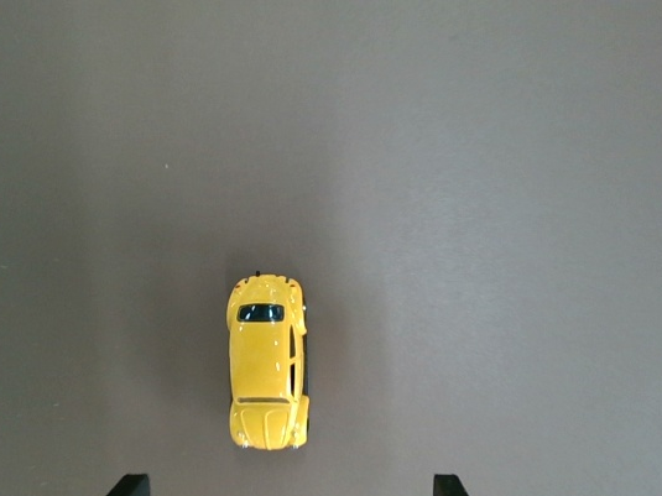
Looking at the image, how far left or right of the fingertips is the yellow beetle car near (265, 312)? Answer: left: 21 millimetres
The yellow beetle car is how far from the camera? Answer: 264 millimetres
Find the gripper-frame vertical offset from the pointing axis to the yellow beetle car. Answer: up: 48 millimetres
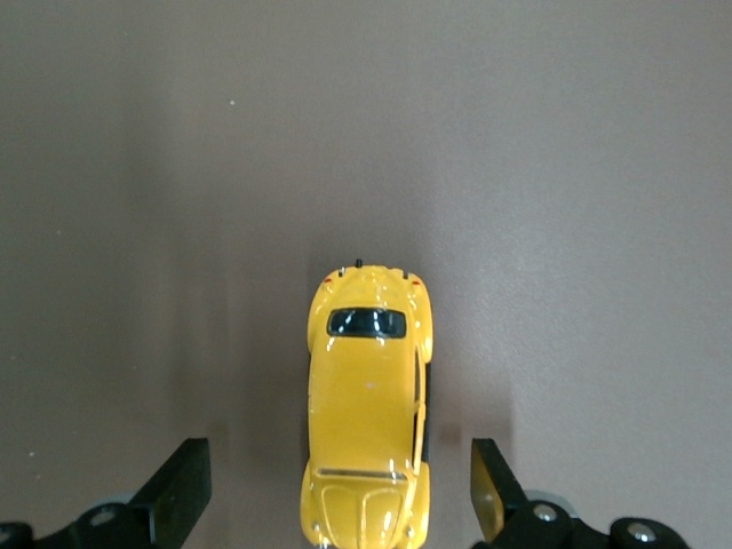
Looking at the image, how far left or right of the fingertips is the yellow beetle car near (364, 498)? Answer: right: 9 millimetres
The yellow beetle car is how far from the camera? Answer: 144 millimetres
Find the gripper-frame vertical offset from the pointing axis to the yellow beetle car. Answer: down: 7 millimetres
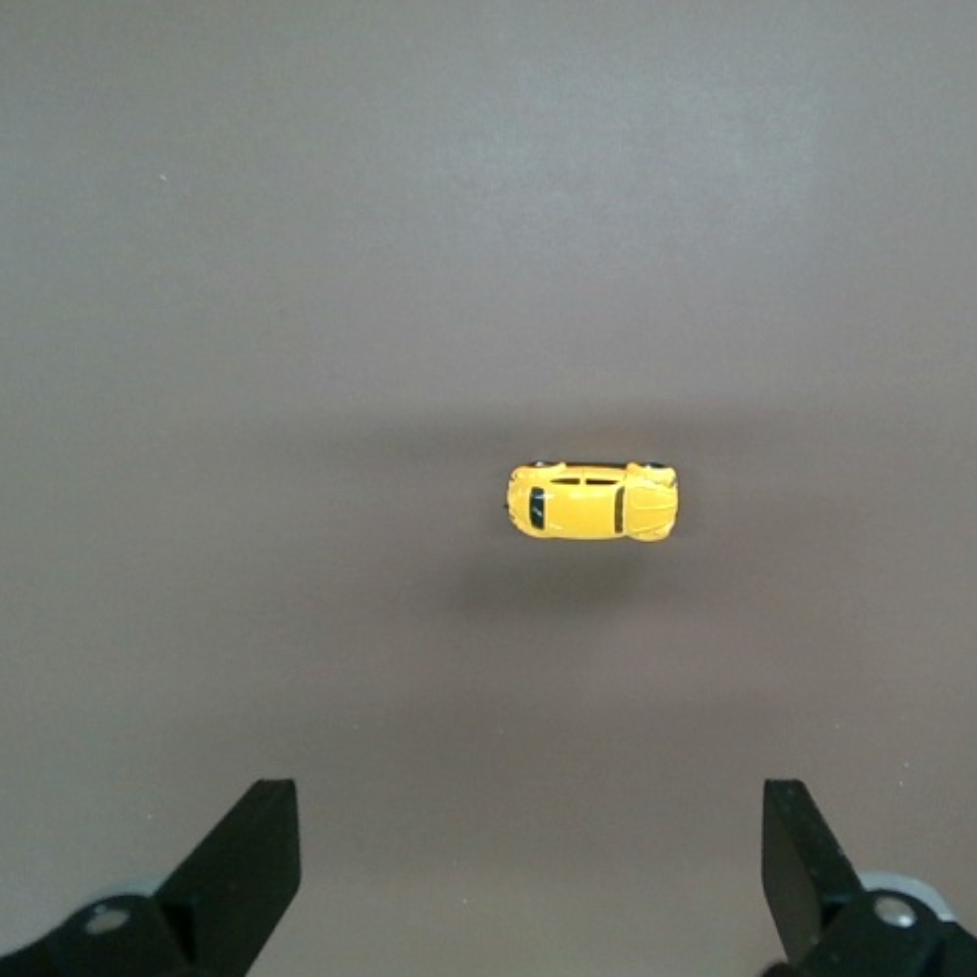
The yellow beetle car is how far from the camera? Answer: 471 millimetres
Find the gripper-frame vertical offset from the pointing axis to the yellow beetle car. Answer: up: 34 millimetres
